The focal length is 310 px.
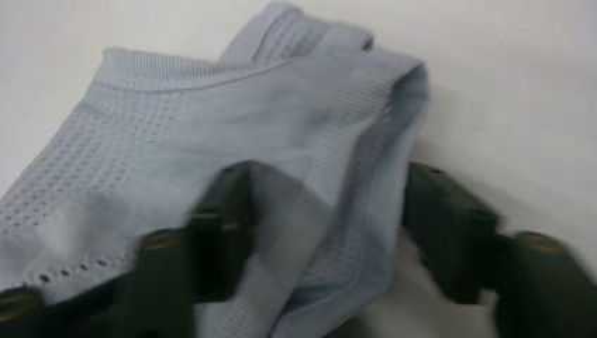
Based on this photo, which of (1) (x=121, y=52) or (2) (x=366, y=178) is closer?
(2) (x=366, y=178)

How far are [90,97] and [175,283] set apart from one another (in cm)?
15.0

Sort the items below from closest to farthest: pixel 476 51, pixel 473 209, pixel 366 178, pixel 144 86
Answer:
pixel 473 209
pixel 366 178
pixel 476 51
pixel 144 86

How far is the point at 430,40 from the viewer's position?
0.13 m

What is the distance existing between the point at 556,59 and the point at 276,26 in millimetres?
112

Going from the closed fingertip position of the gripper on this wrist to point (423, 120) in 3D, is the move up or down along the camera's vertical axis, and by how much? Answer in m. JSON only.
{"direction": "up", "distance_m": 0.024}

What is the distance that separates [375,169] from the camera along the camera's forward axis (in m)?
0.10

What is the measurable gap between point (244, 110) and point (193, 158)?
0.03 meters

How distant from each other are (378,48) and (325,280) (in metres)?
0.10

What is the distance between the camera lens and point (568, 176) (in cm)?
10.7

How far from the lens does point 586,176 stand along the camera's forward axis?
4.18 inches

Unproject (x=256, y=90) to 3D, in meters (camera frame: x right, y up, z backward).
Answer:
(-0.016, 0.031, -0.121)

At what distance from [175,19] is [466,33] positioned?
0.15 meters

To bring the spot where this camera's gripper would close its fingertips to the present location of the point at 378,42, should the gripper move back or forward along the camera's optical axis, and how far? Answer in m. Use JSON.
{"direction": "forward", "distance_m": 0.025}

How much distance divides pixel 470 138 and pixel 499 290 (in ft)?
0.23

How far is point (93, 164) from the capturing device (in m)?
0.15

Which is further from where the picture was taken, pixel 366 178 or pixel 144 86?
pixel 144 86

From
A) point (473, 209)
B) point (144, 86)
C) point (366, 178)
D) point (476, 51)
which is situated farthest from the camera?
point (144, 86)

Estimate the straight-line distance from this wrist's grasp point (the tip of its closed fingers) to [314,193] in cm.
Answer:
1.5

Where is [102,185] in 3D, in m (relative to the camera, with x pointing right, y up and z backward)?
(-0.090, -0.008, -0.139)

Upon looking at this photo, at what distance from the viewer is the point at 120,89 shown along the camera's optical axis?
15.8cm

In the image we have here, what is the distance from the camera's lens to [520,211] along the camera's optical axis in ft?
0.35

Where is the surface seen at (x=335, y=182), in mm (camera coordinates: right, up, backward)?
(12, -4, -96)

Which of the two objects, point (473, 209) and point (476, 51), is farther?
point (476, 51)

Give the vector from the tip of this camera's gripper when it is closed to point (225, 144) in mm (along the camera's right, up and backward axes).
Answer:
(-37, 16, -10)

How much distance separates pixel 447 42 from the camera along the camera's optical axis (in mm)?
130

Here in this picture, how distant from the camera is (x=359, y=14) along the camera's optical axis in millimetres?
143
